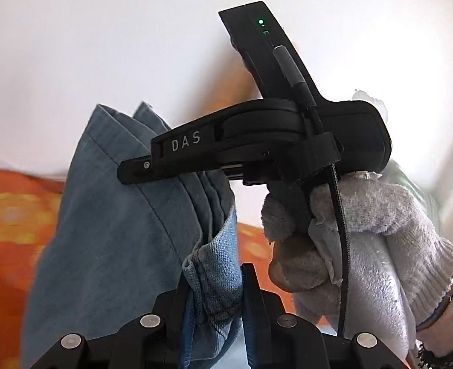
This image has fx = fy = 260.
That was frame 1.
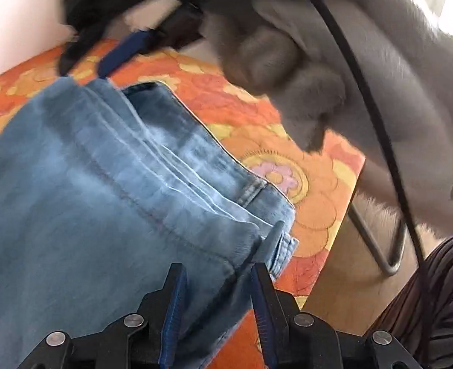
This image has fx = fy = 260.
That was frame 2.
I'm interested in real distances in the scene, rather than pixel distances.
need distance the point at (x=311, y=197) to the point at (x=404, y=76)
The distance separating the point at (x=311, y=197) and the point at (x=404, y=76) is roughly 15.1 centimeters.

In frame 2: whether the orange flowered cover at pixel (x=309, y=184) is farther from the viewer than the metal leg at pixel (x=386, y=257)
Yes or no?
no

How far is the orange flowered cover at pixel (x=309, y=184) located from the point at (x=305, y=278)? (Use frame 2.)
The distance from the orange flowered cover at pixel (x=309, y=184) to the point at (x=305, y=278) is 8.9 centimeters.

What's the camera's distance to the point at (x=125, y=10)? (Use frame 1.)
Looking through the camera, the point at (x=125, y=10) is about 44.2 centimeters away.

